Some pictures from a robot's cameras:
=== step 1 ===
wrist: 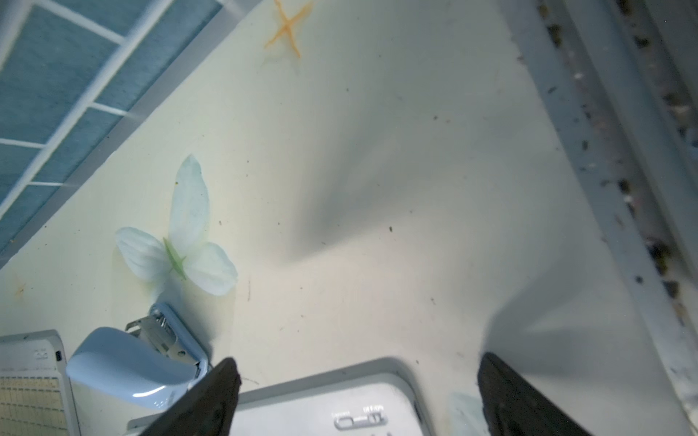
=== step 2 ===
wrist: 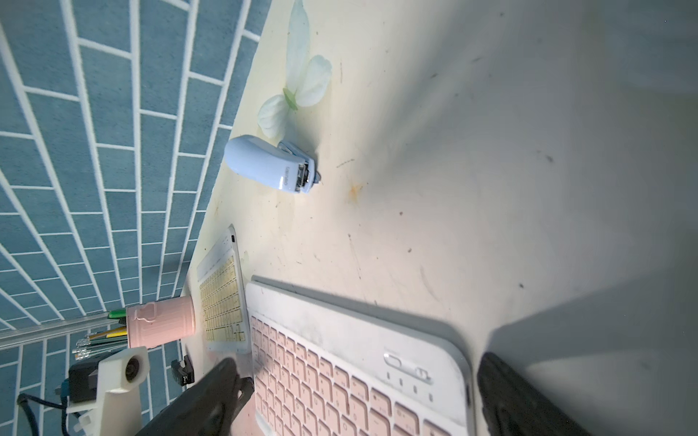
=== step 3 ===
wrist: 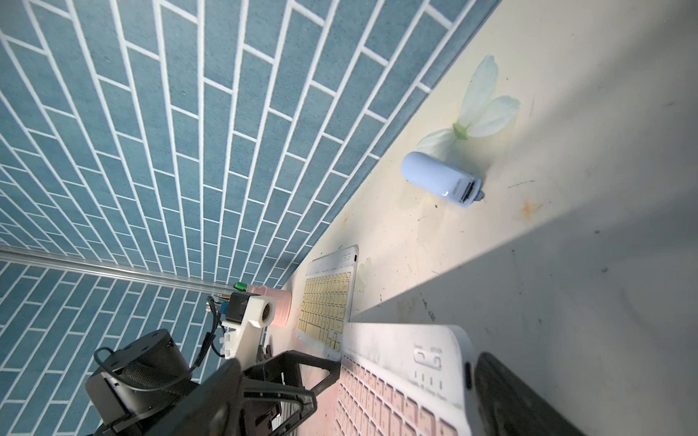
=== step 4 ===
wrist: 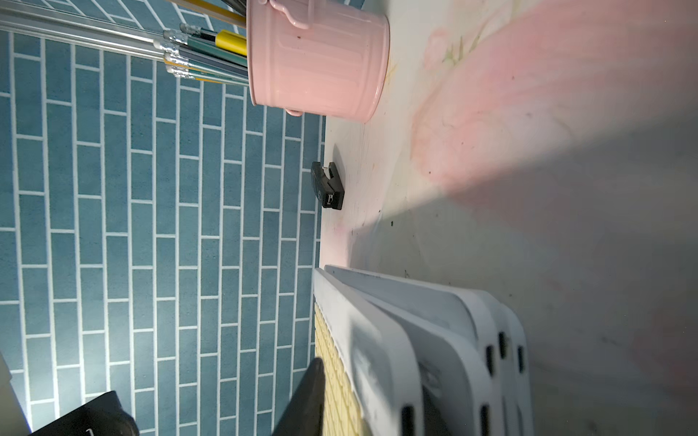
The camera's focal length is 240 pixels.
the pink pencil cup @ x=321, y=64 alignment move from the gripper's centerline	Left: 2.8 centimeters and up: 10.9 centimeters.
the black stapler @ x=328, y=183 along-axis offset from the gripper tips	28.0 centimeters.
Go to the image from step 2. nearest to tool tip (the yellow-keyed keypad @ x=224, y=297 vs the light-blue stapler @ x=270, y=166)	The light-blue stapler.
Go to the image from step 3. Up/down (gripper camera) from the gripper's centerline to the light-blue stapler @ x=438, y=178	Up.
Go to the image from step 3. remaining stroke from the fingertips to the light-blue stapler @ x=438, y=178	11.8 centimeters.
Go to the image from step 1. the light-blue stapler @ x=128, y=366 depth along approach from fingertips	2.0 centimeters.
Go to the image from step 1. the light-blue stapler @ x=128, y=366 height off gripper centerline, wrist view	Down: 3.1 centimeters.
